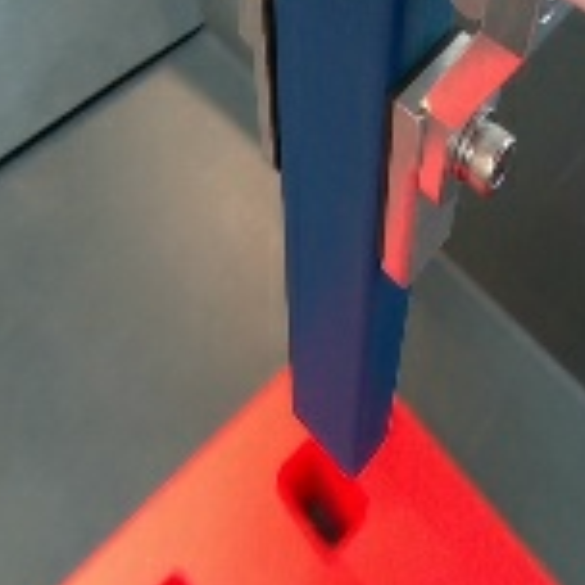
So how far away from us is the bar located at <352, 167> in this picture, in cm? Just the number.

13.0

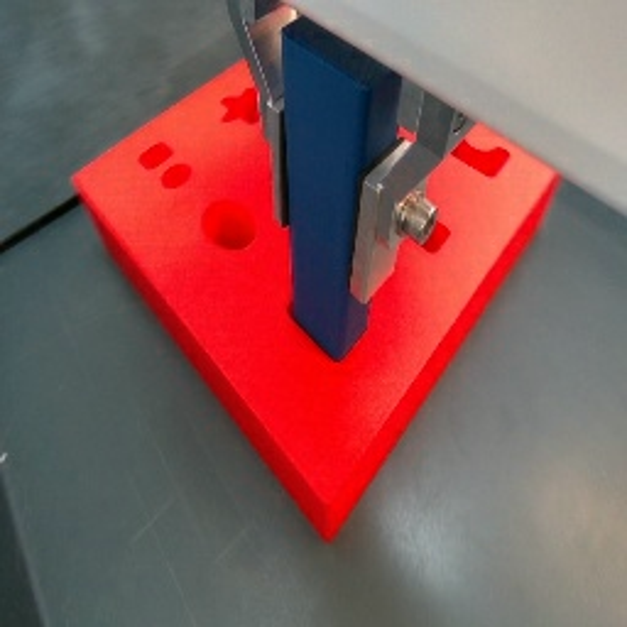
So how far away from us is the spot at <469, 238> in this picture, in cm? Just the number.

21.2

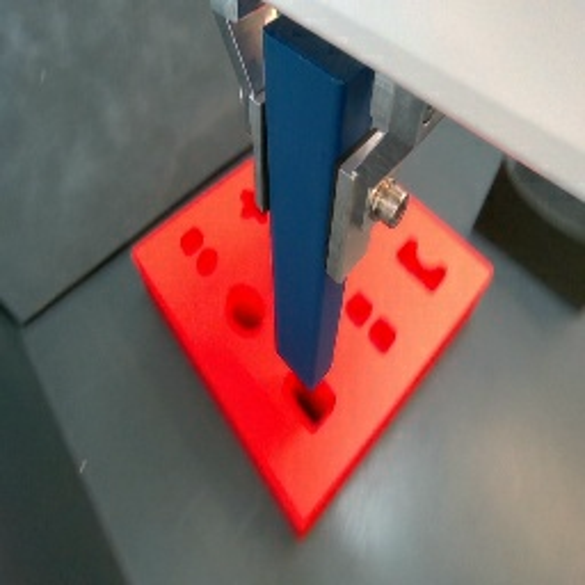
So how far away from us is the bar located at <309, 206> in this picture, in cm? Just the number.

13.1

